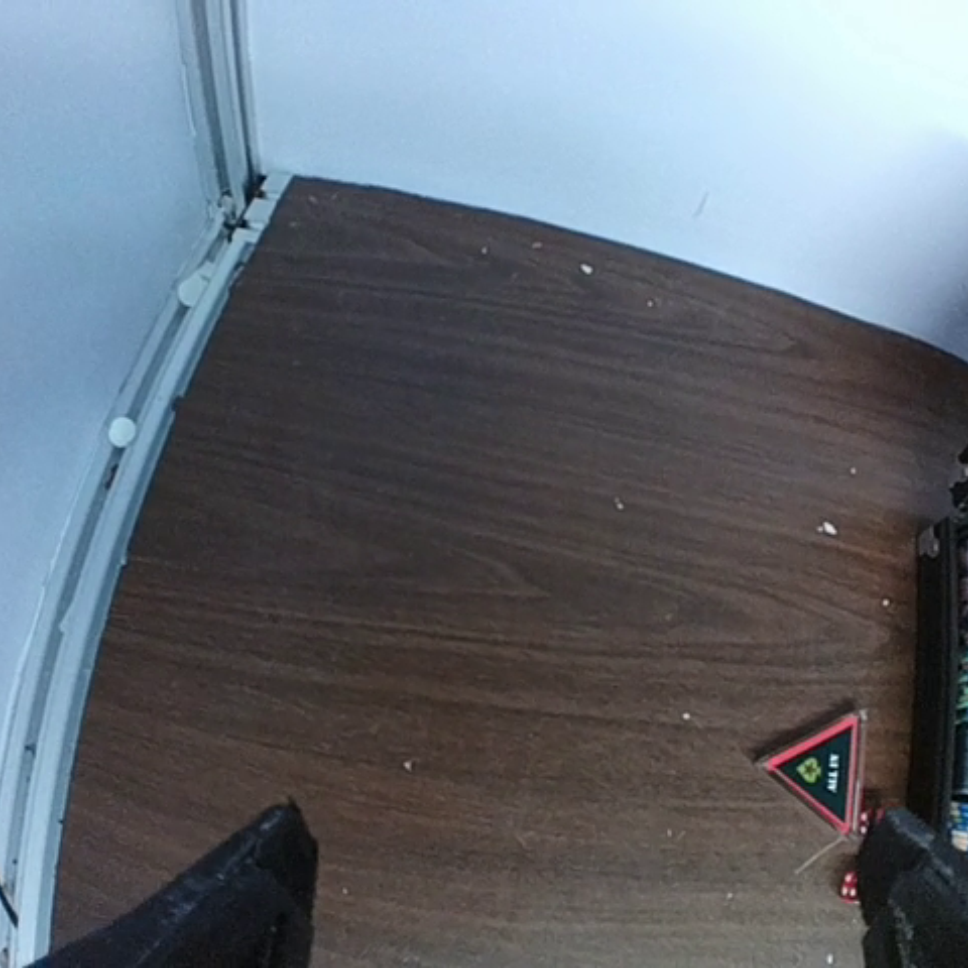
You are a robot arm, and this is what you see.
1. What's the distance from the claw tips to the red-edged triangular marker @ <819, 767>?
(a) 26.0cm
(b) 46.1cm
a
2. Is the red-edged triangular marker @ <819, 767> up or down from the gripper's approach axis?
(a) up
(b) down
b
